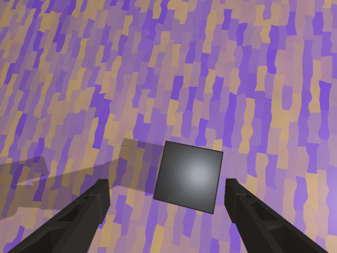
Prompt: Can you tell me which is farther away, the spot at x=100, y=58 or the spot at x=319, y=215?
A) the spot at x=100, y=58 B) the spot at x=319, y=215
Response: A

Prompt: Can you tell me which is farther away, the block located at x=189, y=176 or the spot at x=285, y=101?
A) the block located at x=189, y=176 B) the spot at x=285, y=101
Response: B

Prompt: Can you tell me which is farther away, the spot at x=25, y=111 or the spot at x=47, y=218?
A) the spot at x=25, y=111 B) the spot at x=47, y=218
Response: A

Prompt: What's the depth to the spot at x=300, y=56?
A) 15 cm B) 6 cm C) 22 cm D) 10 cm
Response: C

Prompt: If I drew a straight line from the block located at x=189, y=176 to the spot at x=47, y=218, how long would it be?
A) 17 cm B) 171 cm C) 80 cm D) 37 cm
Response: A

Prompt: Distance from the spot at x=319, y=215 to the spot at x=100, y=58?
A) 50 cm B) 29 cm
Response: B

